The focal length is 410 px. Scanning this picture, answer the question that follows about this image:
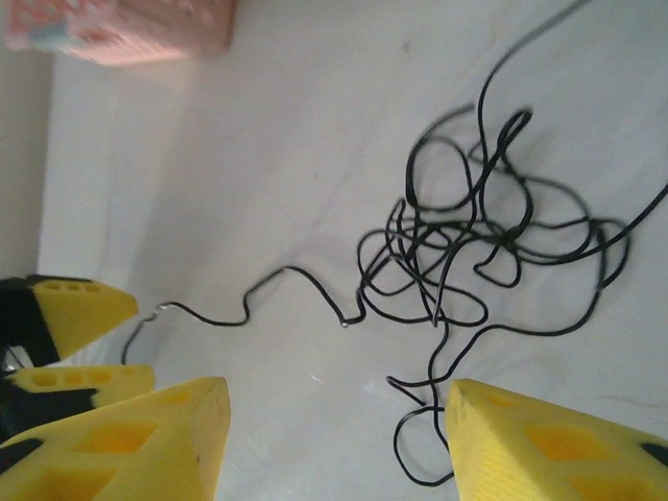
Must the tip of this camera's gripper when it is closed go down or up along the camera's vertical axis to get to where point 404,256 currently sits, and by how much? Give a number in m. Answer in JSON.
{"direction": "up", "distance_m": 0.031}

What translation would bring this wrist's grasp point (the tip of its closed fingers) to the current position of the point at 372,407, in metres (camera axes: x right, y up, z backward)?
(0.019, -0.047, -0.117)

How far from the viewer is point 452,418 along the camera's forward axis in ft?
0.30

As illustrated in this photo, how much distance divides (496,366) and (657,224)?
0.08 m

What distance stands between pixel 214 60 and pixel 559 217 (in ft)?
0.84

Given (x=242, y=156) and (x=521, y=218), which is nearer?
(x=521, y=218)

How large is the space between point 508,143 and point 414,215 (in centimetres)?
5.2

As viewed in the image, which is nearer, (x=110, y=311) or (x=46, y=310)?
(x=46, y=310)

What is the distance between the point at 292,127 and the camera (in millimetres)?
248

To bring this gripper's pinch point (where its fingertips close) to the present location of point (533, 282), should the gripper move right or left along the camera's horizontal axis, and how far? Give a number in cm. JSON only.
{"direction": "right", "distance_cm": 7.9}

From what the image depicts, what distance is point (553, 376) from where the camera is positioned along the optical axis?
15.9cm

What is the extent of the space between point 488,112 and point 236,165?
0.17 meters

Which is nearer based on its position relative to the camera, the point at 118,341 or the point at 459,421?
the point at 459,421

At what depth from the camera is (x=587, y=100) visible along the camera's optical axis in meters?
0.15

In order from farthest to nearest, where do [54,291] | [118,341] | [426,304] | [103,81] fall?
[103,81], [118,341], [54,291], [426,304]

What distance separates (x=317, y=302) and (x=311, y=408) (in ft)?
0.20

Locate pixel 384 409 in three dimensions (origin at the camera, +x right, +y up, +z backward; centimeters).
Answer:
(2.7, -8.0, -20.6)

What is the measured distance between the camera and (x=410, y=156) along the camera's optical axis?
7.76 inches

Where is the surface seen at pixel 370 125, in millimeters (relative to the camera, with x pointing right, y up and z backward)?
(20, 65, -213)

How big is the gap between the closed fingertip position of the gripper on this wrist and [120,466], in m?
0.05

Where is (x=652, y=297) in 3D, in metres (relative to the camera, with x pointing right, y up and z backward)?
(0.110, -0.016, -0.140)

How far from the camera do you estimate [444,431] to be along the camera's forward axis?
0.19m

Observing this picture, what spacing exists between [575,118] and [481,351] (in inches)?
3.94

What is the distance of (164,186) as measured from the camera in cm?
34.0

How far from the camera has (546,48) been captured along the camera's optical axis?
161 mm

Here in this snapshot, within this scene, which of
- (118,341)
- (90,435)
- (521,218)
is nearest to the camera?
(90,435)

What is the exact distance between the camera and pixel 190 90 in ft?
1.04
